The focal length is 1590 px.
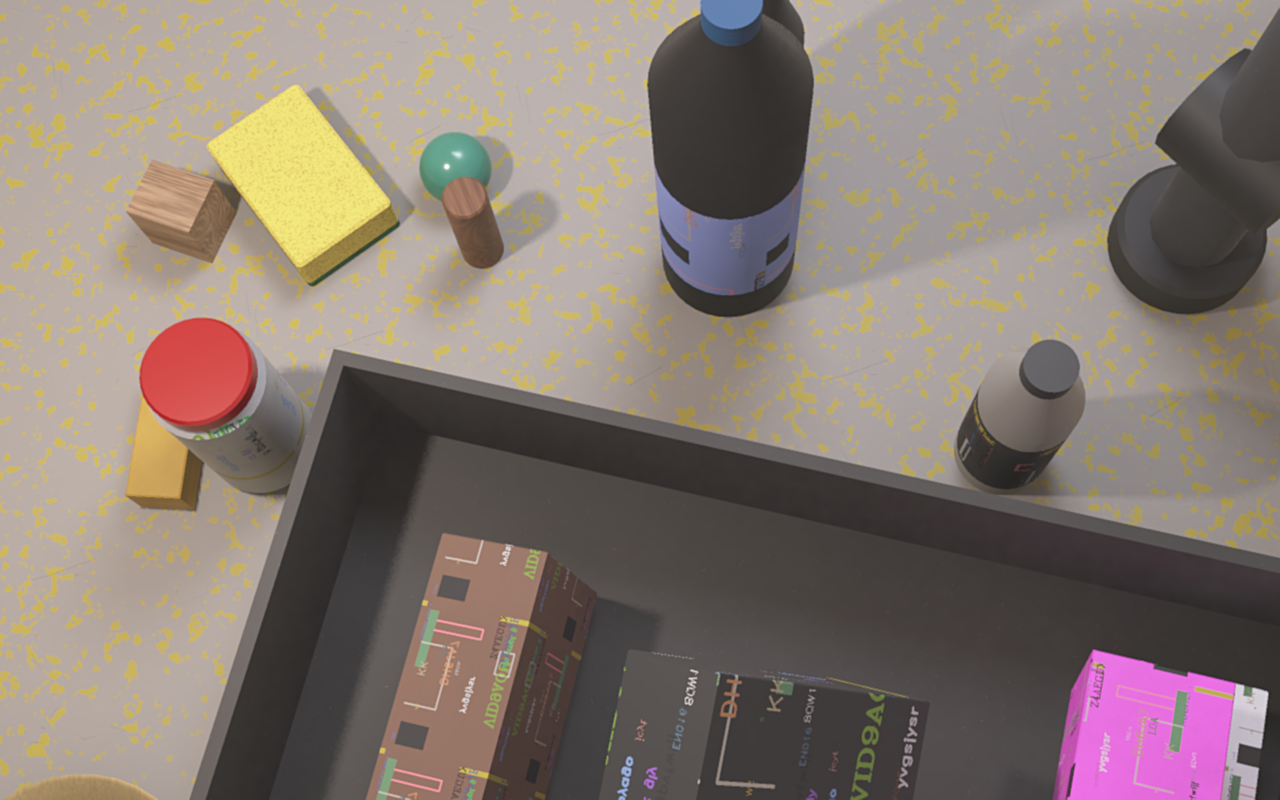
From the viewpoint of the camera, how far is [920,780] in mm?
945

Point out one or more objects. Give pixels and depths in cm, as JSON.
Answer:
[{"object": "ball", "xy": [453, 162], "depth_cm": 103.6}, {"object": "cylinder", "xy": [473, 222], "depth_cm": 99.2}]

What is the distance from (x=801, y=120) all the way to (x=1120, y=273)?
1.019 feet

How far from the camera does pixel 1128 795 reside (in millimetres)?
794

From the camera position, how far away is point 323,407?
91.1 centimetres

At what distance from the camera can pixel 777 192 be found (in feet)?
2.894

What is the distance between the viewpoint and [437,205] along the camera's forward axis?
3.540 ft

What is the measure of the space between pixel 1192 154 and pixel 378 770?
22.36 inches

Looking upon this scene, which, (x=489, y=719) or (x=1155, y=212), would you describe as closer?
(x=489, y=719)

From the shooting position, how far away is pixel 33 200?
1.095m

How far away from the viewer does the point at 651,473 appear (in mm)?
982

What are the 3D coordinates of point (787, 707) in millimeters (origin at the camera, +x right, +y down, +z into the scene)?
(68, 142, 731)

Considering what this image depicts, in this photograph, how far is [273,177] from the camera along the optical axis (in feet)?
3.447

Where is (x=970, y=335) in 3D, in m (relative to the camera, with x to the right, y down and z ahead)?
(0.215, -0.042, 1.032)

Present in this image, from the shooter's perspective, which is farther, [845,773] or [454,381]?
[454,381]

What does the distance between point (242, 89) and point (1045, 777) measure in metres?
0.704

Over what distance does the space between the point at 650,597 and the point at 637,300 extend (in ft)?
0.655

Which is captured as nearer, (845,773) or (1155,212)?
(845,773)
